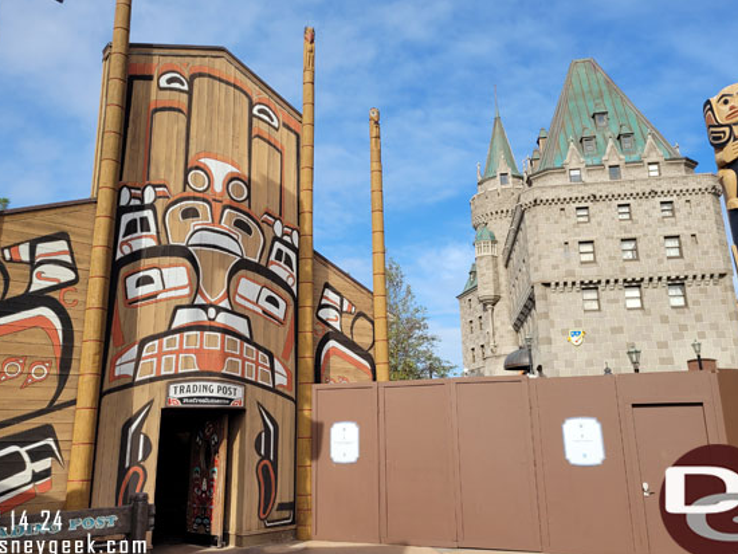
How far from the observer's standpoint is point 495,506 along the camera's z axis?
1198cm

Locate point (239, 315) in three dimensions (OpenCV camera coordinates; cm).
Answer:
(-297, 89, 1306)

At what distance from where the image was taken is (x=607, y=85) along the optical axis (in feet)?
119

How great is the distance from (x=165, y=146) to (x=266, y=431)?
274 inches

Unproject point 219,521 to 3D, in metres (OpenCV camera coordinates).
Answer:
(-3.32, 5.42, 12.66)

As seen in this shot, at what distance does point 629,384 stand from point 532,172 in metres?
26.5

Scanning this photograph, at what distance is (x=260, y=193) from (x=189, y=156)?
2.00 m

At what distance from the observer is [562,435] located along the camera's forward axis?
39.0 ft

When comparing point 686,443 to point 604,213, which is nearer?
point 686,443

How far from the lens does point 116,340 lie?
1156 centimetres

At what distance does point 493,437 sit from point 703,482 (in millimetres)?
4101

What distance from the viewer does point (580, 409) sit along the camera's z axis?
11.9 m

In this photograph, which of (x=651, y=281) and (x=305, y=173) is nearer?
(x=305, y=173)

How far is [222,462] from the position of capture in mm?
12951

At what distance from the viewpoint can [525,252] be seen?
33446 mm

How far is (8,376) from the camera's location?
10.3 metres

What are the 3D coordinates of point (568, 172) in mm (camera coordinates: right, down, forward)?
(11539, -6064, 32531)

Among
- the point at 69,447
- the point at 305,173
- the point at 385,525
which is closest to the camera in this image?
the point at 69,447

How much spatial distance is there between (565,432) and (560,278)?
1981cm

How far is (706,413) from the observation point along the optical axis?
36.8ft

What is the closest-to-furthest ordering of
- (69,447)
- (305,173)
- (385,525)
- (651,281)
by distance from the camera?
(69,447) < (385,525) < (305,173) < (651,281)

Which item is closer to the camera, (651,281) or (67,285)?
(67,285)

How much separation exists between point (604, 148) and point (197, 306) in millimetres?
28556
